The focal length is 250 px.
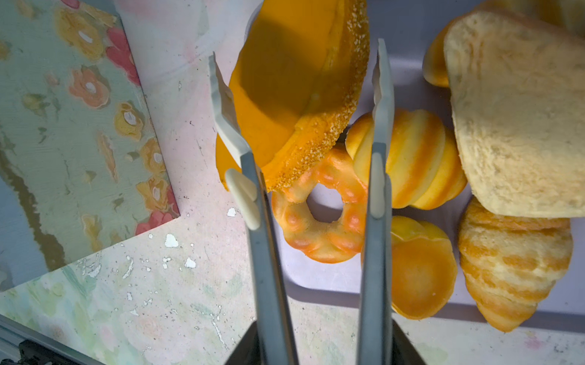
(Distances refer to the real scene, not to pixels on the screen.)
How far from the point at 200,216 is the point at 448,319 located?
10.92 inches

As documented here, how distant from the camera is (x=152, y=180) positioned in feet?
0.95

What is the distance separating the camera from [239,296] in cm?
31.1

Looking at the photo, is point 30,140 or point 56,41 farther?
point 56,41

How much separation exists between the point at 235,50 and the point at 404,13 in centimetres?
15.3

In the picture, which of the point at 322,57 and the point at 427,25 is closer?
the point at 322,57

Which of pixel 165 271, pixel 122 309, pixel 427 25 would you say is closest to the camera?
pixel 427 25

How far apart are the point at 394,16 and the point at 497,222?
6.48 inches

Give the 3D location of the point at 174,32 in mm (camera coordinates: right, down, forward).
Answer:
(-115, -140, 270)

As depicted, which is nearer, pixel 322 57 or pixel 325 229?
pixel 322 57

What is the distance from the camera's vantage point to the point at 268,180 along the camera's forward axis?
0.18 meters

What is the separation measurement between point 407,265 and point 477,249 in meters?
0.06

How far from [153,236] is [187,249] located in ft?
0.17

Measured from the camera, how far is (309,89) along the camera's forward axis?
148 mm

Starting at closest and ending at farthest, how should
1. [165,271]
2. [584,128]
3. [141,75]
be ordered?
[584,128], [141,75], [165,271]

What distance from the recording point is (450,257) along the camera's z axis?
0.584 feet

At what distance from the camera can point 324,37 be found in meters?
0.14

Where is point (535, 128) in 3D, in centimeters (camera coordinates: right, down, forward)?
(13.2, -2.8, 12.2)

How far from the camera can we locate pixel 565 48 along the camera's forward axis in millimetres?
108

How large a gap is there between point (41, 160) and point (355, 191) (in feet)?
0.76

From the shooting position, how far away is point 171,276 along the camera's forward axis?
1.134 feet

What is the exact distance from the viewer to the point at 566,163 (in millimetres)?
120

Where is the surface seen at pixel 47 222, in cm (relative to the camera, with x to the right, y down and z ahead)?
(-17.6, 2.8, 20.3)
